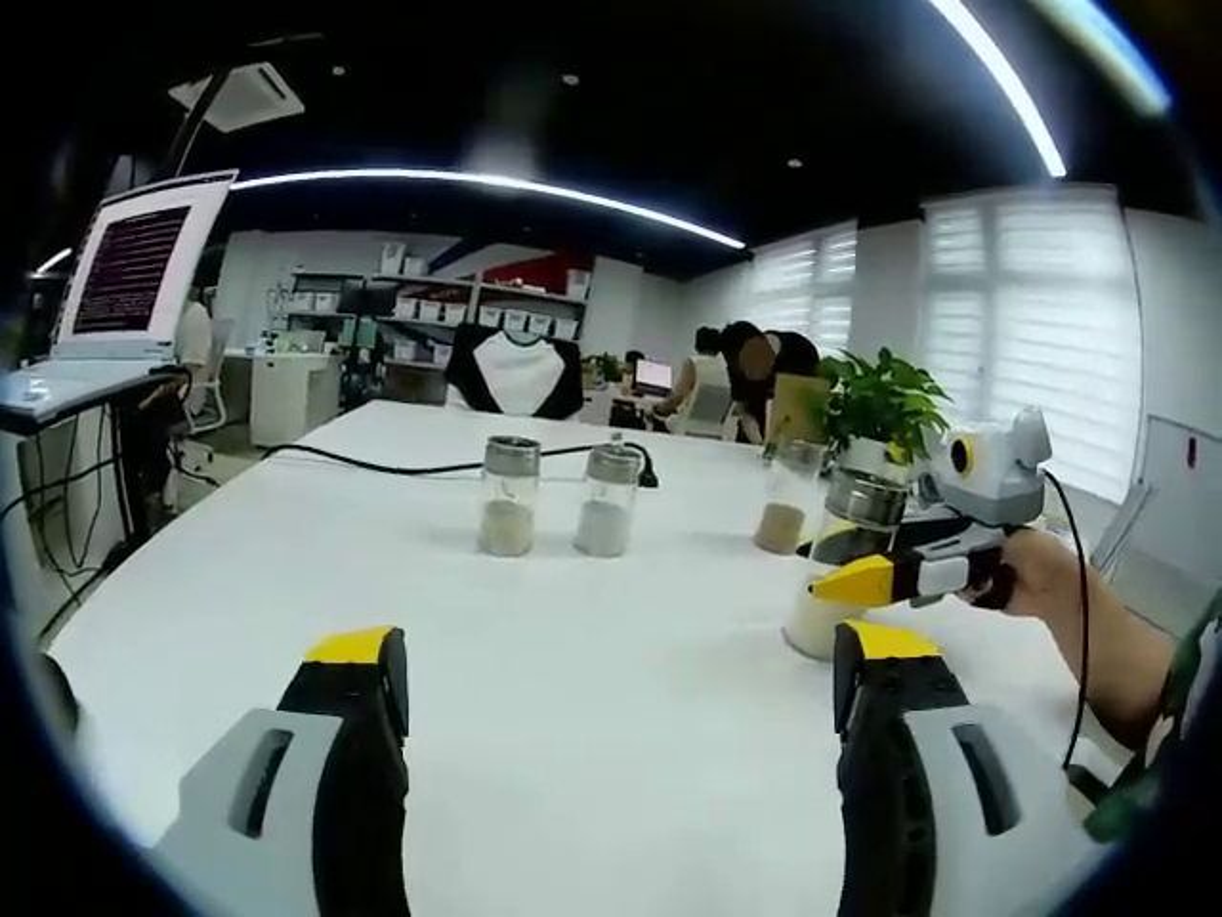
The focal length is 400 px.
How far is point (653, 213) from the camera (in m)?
3.222
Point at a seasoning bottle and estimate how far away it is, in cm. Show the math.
Position in the image: (510, 457)
Endpoints: (483, 494), (536, 498)
Span in pixels = √((536 - 483)² + (498 - 494)²) = 53 px
Real span ≈ 4.1 cm
Distance = focal length · real span / span in pixels = 400 · 4.1 / 53 = 30.9 cm
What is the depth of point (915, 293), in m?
2.033
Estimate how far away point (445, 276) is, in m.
4.285
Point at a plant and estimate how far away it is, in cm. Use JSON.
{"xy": [881, 400], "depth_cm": 80.0}
